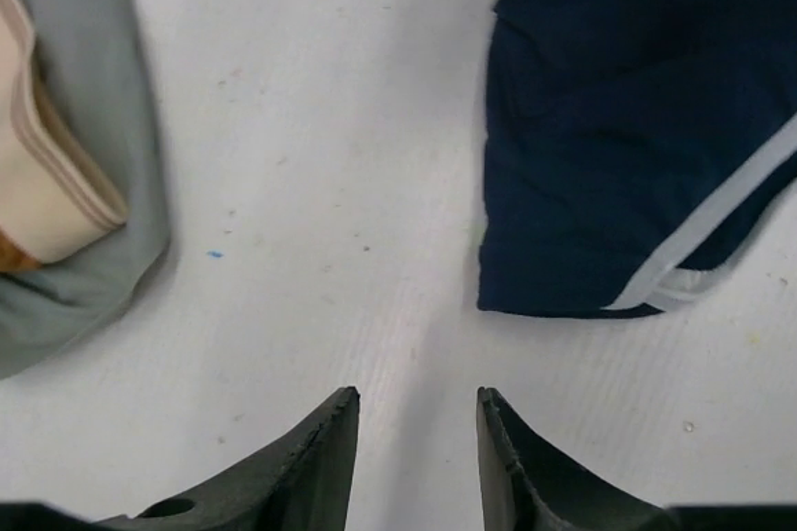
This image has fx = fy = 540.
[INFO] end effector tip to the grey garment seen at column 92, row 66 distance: 190 mm
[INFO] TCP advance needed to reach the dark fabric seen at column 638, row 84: 101 mm
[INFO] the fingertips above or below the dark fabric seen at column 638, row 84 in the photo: Below
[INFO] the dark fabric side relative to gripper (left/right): Right
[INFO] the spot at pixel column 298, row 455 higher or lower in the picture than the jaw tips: Lower
